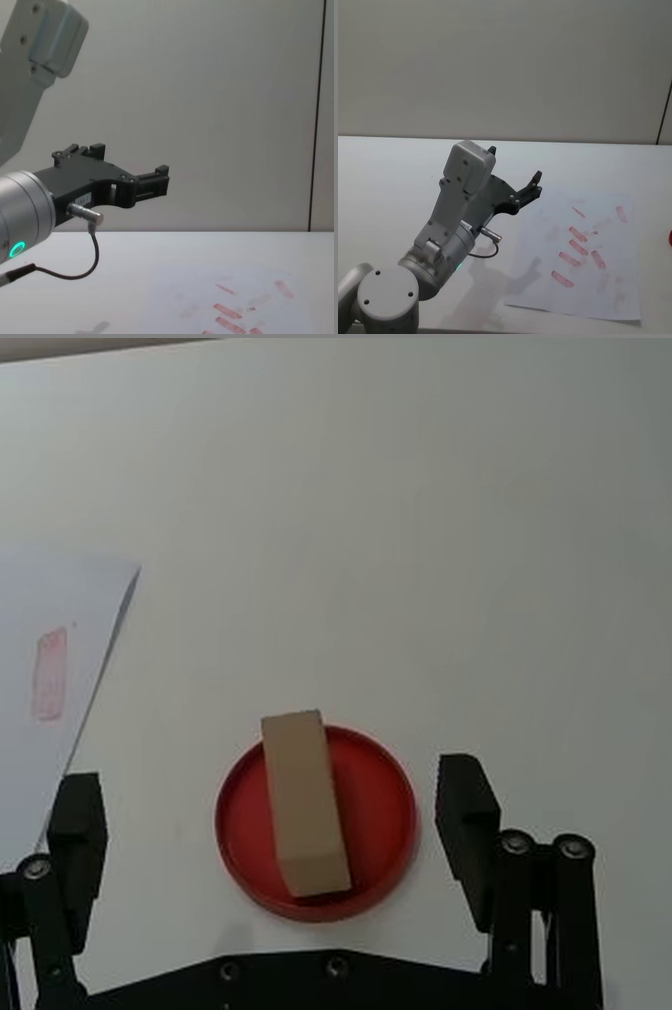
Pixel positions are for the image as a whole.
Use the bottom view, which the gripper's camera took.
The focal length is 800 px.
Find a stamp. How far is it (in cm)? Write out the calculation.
Pixel: (302, 804)
Edges: (288, 713), (318, 894)
Span in pixels = √((318 - 288)² + (894 - 713)²) = 183 px
Physical span ≈ 5.3 cm
Depth = focal length × physical span / span in pixels = 800 × 5.3 / 183 = 23.2 cm
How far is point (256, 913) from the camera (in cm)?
24.7
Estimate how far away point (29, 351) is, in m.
0.48
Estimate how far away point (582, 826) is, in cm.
24.7
